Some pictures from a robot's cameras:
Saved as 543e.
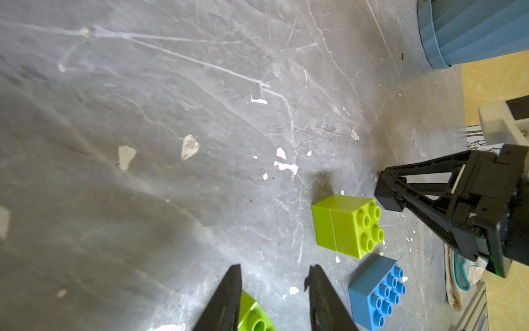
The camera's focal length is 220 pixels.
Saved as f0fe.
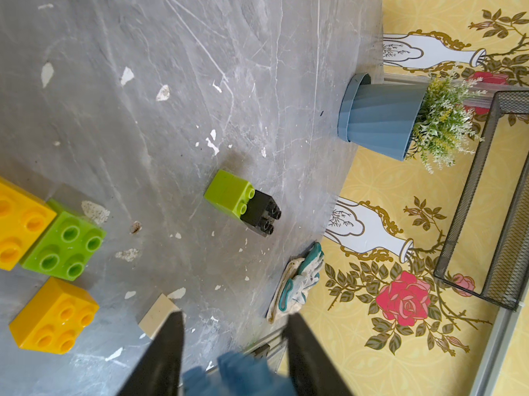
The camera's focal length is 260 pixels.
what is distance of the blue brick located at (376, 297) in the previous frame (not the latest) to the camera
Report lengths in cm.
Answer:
I'd say 19 cm.
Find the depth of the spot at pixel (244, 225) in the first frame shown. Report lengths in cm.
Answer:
Its depth is about 14 cm.
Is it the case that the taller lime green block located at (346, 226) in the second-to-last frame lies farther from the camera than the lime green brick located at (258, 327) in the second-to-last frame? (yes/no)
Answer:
Yes.
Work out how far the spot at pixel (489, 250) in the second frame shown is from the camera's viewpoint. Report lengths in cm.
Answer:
The camera is 70 cm from the spot at pixel (489, 250) in the second frame shown.
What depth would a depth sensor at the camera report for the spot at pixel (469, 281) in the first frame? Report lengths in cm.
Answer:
Estimated at 36 cm.
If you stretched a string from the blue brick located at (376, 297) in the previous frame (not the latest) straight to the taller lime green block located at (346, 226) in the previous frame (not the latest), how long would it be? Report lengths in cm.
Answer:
Straight line: 9 cm.
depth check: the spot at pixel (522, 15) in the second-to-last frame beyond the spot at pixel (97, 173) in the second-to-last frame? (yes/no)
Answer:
Yes.
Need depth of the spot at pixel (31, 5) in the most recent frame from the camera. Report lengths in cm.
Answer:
The spot at pixel (31, 5) in the most recent frame sits about 10 cm away.
